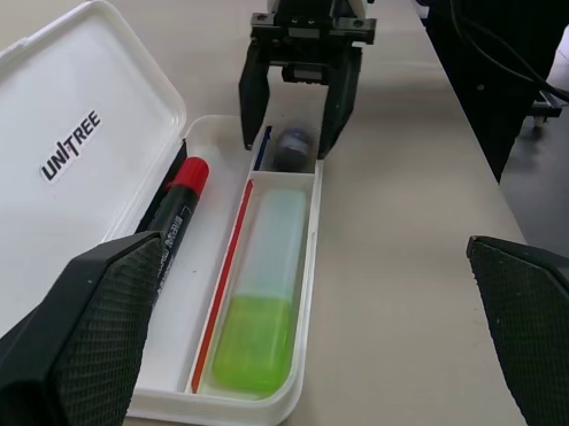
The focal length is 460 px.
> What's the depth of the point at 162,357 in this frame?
17.1 centimeters.
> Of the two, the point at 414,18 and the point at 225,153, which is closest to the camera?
The point at 225,153.
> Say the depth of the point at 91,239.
19.0 centimeters.
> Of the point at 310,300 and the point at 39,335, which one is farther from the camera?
The point at 310,300.
